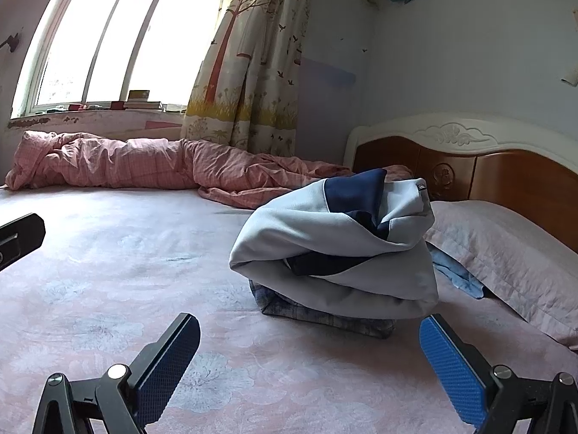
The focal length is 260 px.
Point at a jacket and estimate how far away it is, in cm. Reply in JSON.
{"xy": [341, 245], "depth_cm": 24.9}
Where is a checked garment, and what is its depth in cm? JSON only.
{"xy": [324, 318], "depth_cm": 29.3}
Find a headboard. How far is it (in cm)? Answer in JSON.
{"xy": [504, 160], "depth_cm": 72.4}
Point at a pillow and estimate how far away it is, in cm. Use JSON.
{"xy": [521, 263], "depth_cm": 35.9}
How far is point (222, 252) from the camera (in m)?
0.46
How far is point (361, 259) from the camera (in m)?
0.26
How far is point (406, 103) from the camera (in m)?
1.18
